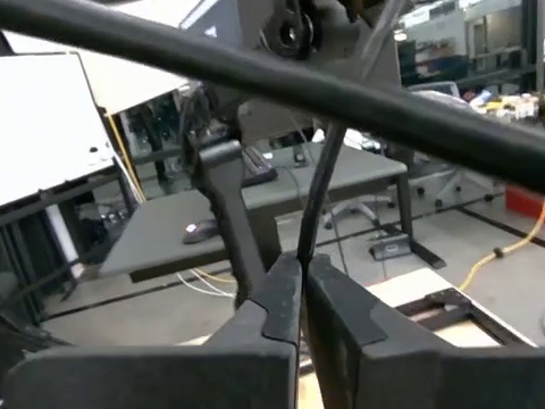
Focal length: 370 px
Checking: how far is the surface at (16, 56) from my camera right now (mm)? The surface at (16, 56) sits about 2339 millimeters away.
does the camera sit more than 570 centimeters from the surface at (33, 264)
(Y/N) N
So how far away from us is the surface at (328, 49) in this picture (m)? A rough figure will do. Somewhere near 0.32 meters.
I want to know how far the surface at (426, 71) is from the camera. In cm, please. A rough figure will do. Close to 369 centimeters.
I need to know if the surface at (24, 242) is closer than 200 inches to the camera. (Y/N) Y
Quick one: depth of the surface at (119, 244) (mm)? Somewhere near 992 millimeters.
